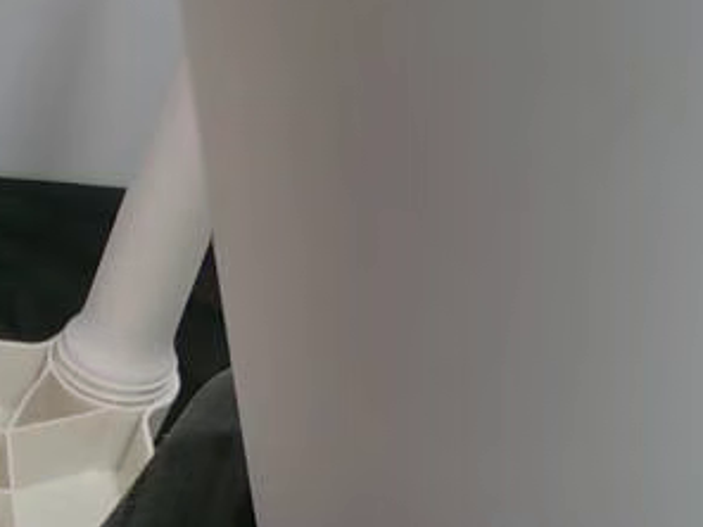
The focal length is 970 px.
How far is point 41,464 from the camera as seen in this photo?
391 mm

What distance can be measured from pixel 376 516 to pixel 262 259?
0.016m

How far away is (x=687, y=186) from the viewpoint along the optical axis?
5.2cm

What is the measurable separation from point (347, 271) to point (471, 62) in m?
0.013

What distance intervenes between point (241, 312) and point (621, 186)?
22mm

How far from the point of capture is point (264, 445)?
0.057 metres

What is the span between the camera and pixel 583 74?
0.049 meters

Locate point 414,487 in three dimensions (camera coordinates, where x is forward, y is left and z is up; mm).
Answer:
(52, -3, -12)

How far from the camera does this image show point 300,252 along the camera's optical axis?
0.053 meters

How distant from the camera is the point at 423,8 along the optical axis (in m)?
0.049

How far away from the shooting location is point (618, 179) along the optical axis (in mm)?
51

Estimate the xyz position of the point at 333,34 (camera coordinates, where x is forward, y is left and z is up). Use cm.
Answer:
(5.2, 0.1, 1.2)

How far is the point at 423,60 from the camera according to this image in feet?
0.166

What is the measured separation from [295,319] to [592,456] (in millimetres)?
18

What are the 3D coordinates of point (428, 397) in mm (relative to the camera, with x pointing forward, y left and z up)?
(51, -4, -7)

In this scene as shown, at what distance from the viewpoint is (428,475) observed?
2.03 inches
